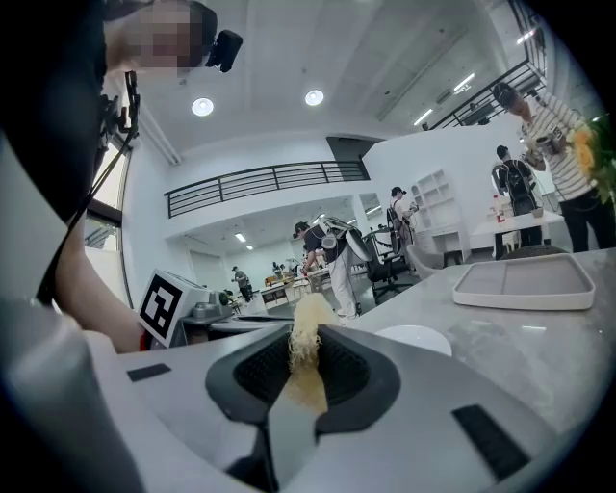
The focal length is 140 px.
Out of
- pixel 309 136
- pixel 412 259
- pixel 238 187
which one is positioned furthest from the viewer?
pixel 309 136

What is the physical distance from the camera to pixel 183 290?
11.1cm

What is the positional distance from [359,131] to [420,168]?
3.130 metres

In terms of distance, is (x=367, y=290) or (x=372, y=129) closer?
(x=367, y=290)

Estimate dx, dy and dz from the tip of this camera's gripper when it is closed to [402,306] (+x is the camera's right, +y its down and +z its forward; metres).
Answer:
(0.263, 0.096, 0.228)

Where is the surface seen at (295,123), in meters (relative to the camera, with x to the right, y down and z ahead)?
(-0.356, -3.999, 3.699)

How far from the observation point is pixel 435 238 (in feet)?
8.501

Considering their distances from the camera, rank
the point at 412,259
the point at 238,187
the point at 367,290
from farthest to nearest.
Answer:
the point at 238,187 > the point at 367,290 > the point at 412,259

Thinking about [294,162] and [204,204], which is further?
[294,162]

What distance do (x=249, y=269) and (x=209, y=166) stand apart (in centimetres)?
392.5

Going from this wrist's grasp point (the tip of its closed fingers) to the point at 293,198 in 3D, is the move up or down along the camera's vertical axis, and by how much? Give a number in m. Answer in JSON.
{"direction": "up", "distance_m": 1.379}

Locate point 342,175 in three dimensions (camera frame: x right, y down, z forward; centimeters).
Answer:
(106.8, -230.7, 409.8)

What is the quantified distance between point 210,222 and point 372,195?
474.3 centimetres

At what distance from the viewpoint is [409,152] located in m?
2.660

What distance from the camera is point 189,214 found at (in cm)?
289.4

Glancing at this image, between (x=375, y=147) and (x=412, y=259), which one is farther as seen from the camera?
(x=375, y=147)

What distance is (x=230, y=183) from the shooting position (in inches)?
129.35

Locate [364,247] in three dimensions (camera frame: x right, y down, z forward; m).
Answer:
(0.616, -0.032, 1.509)

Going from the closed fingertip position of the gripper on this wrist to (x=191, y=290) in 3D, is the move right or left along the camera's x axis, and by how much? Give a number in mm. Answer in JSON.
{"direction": "left", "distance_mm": 110}

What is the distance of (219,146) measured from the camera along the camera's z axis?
3.241 m

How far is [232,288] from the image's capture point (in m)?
5.552

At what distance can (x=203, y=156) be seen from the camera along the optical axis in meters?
3.131

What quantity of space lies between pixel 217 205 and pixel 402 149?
15.644ft

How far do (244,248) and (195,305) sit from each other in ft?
19.944

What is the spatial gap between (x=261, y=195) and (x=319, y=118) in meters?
3.437

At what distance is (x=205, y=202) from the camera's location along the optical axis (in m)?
3.124

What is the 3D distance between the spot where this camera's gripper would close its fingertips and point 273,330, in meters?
0.021
